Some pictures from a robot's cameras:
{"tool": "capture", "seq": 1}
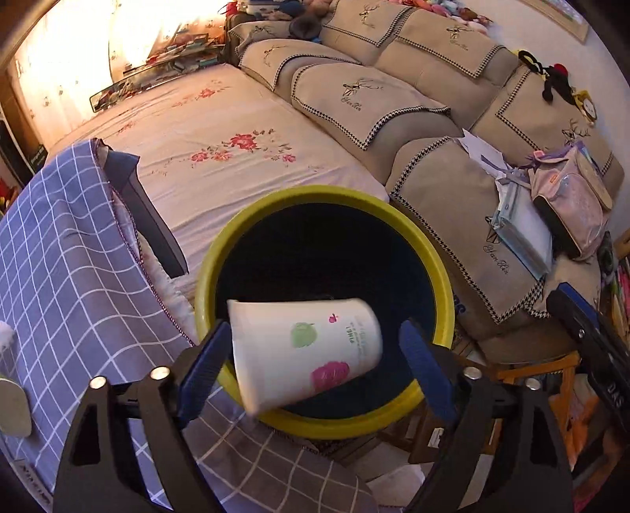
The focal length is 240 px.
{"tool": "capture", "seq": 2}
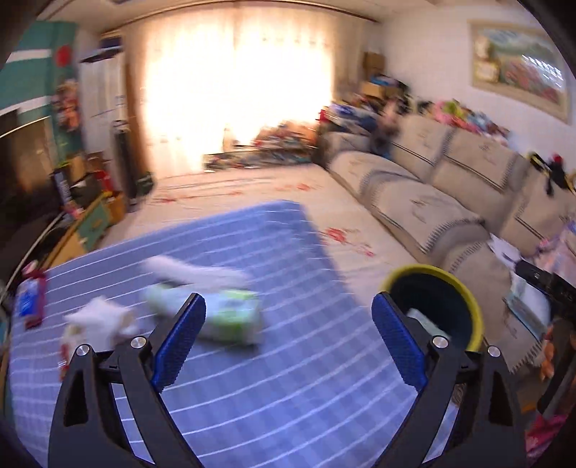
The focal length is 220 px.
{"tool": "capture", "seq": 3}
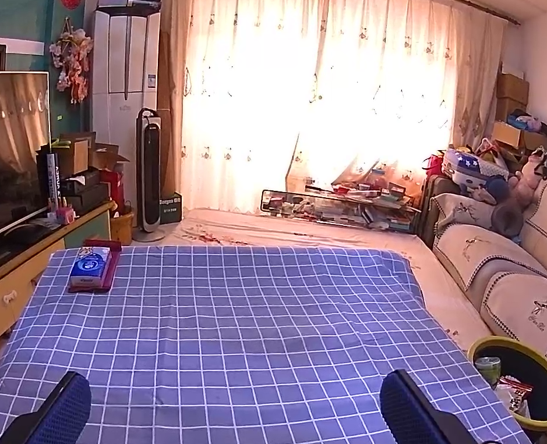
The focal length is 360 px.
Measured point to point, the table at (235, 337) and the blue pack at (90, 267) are 26 centimeters apart.
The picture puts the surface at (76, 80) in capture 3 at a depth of 206 centimeters.
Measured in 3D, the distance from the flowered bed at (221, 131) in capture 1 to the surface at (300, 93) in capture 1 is 43 centimeters.
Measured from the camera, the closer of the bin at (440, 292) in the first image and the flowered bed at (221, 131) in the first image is the bin.
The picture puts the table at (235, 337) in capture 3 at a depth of 43 centimeters.
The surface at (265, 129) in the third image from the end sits 102 centimeters from the camera.
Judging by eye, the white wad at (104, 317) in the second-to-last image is 18 centimeters from the camera.
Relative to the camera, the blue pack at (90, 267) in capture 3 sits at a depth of 50 centimeters.
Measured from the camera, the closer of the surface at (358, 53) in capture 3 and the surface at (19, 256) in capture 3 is the surface at (19, 256) in capture 3.
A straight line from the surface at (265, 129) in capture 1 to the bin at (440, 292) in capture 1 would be 110 centimeters long.
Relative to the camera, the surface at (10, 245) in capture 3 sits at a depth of 137 centimeters.
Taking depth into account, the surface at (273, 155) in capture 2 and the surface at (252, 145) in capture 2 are 30 centimeters apart.
